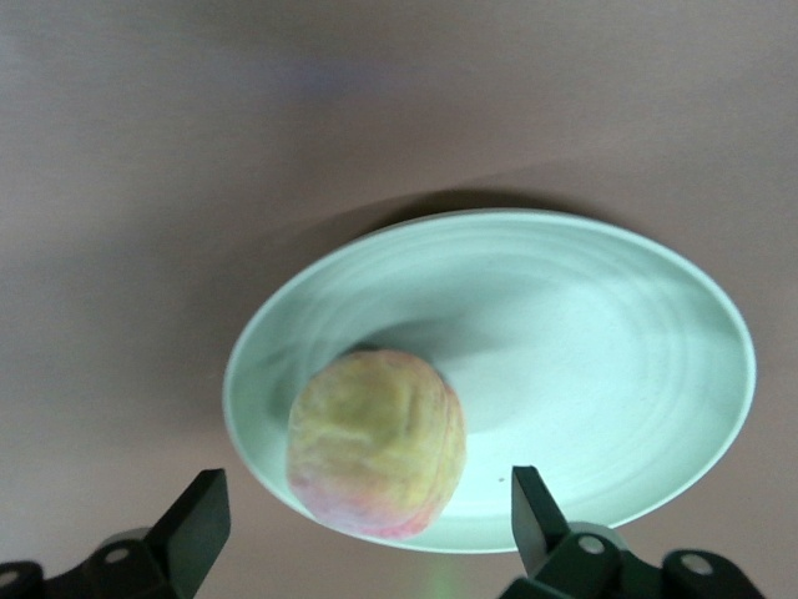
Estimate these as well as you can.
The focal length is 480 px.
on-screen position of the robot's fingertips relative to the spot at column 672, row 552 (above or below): above
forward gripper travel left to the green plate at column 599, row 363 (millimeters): 55
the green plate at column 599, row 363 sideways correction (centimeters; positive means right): 10.0
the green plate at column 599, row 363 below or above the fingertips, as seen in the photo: above
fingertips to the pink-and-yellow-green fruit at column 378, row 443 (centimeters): 2.0
